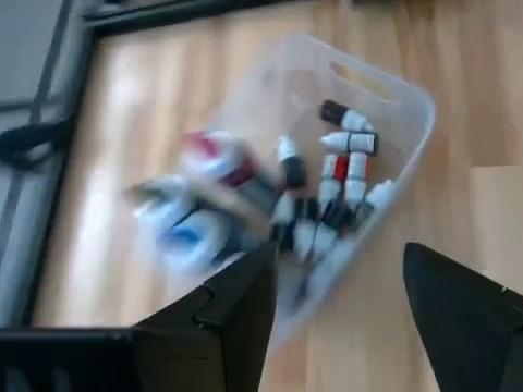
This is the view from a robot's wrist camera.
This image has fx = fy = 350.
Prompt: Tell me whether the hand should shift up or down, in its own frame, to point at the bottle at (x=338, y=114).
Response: up

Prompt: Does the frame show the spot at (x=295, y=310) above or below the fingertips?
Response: below

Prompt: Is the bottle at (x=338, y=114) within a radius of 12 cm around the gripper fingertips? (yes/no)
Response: no

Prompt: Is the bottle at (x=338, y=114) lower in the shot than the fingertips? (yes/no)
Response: no

